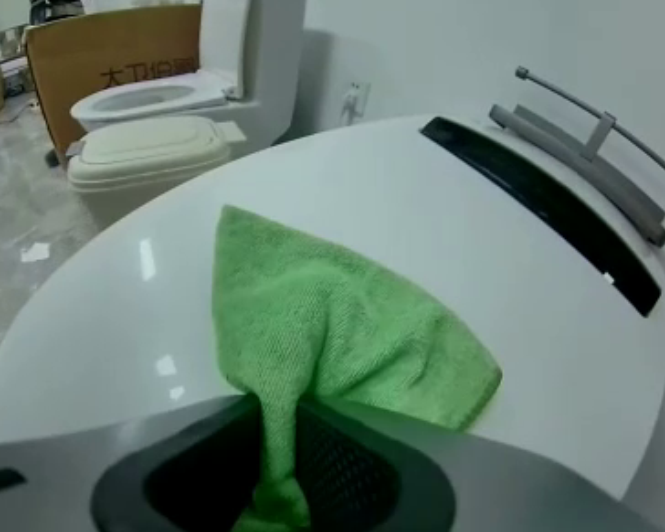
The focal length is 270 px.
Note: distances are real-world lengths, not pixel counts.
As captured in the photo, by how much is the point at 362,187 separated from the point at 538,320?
0.160m

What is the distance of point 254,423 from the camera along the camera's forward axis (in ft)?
0.307

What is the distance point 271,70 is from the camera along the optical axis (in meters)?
0.587

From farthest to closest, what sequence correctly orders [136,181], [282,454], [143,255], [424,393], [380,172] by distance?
[136,181], [380,172], [143,255], [424,393], [282,454]

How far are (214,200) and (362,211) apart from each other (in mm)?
116

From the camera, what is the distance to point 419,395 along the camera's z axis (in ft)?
0.391

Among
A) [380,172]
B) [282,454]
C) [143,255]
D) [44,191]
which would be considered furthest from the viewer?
[44,191]

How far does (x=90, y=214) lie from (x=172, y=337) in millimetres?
404

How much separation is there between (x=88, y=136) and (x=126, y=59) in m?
0.571

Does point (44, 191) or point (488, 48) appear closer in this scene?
point (488, 48)

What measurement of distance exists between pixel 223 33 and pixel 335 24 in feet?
0.951

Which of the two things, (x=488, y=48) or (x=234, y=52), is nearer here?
(x=488, y=48)

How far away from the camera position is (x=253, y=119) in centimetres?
64.8

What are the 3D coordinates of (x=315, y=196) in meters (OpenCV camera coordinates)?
(-0.013, -0.055, 0.214)

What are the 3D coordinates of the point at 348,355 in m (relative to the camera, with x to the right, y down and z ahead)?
(0.007, 0.038, 0.115)

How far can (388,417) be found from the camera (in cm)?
8.8

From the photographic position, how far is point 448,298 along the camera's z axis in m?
0.163

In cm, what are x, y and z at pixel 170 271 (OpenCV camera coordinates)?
(-10.3, 0.4, 15.6)

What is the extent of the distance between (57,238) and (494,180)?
1.122 metres

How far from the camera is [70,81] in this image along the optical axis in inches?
21.31

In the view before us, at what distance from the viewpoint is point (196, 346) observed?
0.425 feet

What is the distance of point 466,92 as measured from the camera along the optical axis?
430 millimetres

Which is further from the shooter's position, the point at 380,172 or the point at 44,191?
the point at 44,191
